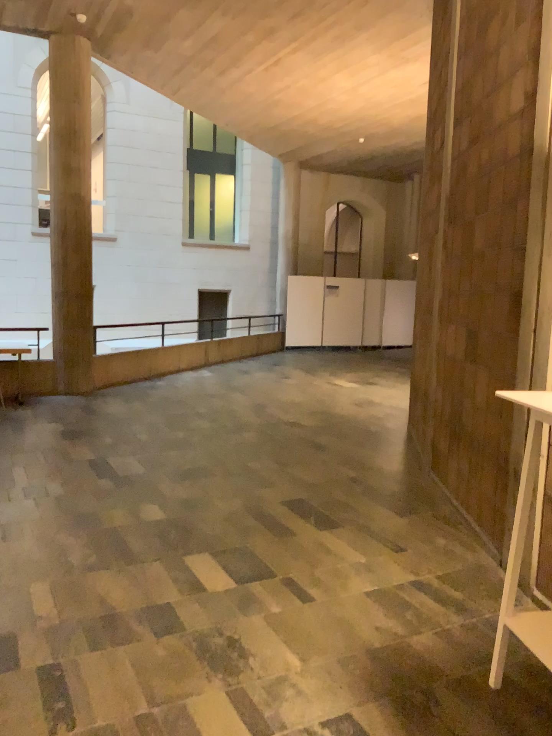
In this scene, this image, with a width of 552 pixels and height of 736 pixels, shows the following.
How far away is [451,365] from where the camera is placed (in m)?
4.66

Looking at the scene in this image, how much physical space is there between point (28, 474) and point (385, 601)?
10.2ft

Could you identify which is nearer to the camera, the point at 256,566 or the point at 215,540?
the point at 256,566

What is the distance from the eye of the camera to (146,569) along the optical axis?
11.0 ft

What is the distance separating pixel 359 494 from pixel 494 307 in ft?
5.78

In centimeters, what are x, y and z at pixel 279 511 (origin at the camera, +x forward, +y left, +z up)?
(427, -1, -101)

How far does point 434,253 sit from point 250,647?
3.44 m

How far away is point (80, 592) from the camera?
3.08 metres

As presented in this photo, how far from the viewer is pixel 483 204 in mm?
4020

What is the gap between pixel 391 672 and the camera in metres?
2.51

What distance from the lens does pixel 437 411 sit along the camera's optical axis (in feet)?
16.3

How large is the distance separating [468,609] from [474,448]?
1.21m

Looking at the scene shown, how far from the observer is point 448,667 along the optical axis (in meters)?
2.56

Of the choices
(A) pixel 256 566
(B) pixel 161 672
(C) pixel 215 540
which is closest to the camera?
(B) pixel 161 672

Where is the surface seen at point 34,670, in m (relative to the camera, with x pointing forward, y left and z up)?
(2.45, 0.96, -1.21)

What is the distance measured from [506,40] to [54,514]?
13.5ft

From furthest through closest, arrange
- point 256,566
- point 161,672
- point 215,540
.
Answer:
1. point 215,540
2. point 256,566
3. point 161,672

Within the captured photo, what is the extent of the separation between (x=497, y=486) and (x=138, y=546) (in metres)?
2.12

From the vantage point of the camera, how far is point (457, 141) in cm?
458

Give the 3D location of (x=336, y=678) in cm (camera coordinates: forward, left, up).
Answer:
(246, -24, -125)

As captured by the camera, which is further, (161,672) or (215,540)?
(215,540)

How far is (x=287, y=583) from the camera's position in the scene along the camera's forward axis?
3.26 metres
